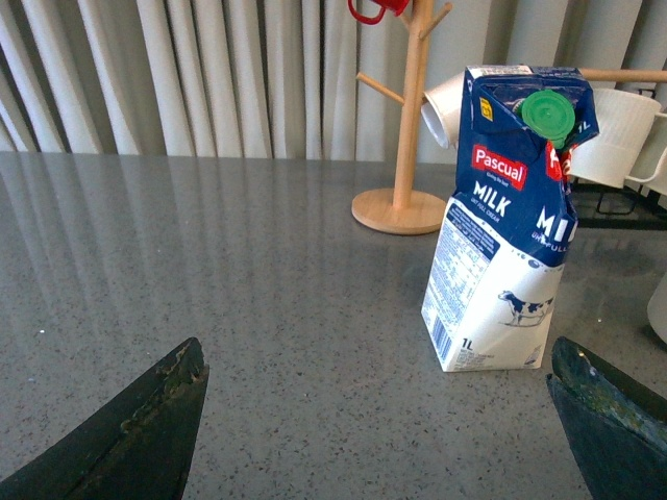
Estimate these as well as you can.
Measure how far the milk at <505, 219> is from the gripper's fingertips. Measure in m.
0.186

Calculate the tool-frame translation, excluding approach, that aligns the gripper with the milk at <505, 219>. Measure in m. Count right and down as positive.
[0.097, 0.038]

